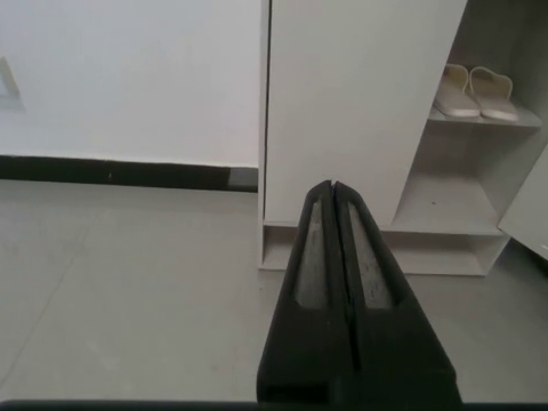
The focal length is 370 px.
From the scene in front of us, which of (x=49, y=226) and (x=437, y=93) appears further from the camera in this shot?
(x=49, y=226)

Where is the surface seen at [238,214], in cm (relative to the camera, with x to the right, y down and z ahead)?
(-8.5, 2.0, 90.1)

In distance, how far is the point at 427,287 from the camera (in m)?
0.769

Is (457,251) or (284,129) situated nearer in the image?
(284,129)

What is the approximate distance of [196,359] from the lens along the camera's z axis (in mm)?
647

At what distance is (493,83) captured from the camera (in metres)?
0.669

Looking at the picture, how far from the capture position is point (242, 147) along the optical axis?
0.893 m

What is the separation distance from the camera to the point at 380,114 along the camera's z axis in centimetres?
53.8

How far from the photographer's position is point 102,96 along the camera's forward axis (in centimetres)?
82.5

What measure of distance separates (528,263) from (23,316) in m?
1.042

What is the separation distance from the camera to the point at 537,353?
0.670 meters

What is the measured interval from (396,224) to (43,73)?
0.773 meters

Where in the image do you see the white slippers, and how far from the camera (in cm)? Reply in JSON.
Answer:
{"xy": [478, 91], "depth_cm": 66.3}

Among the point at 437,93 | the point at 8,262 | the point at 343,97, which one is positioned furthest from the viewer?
the point at 8,262

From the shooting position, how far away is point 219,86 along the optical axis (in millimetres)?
801

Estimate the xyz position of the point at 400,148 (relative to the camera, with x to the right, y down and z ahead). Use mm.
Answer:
(199, -90, 578)

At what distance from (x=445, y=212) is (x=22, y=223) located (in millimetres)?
916

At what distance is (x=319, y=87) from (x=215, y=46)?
1.098 feet
